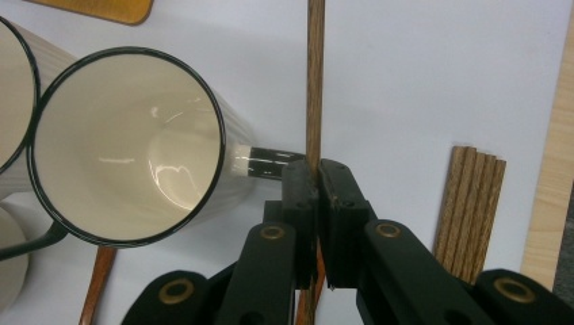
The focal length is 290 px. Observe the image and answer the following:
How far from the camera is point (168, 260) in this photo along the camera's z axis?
0.720 ft

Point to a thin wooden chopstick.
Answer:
[313, 81]

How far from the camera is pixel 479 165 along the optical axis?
0.199m

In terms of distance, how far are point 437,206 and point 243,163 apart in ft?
0.489

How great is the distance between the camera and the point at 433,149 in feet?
0.683

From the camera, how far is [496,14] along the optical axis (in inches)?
8.21

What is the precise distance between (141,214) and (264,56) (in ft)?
0.458

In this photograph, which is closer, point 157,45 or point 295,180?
point 295,180

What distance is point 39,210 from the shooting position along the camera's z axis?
22.8 cm

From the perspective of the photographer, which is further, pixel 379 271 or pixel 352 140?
pixel 352 140

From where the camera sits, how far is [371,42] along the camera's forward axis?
21.5cm

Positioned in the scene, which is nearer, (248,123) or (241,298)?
(241,298)

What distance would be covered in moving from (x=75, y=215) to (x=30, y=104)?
13.6 cm

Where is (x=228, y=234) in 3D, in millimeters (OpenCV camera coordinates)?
(-43, 52, 217)

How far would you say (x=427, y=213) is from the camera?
20.6cm

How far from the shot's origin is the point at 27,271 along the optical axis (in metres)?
0.225

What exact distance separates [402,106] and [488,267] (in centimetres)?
12.6

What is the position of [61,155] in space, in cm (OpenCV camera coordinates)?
(-10.8, -0.4, 14.0)
